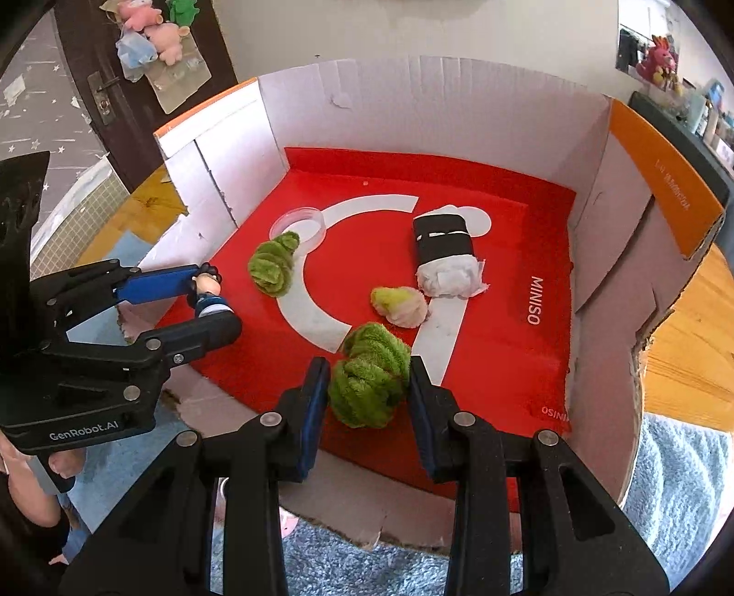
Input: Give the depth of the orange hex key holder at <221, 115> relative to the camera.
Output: This image doesn't seem to have an orange hex key holder in it.
Input: Work out whether the red mat at <514, 330> or the spot at <370, 368> is the more distant one.
Output: The red mat at <514, 330> is farther.
Input: Identify the one closer to the camera: the spot at <334, 215> or the small figurine at <209, 293>.
Output: That would be the small figurine at <209, 293>.
Input: What is the distance between the spot at <372, 112> and the green fuzzy ball at <369, 381>, measured point to point?
Output: Best guess: 7.4 inches.
Input: If you stretched a string from the spot at <343, 263> straight to the spot at <210, 168>, how long would it be?
Output: They're about 5.1 inches apart.
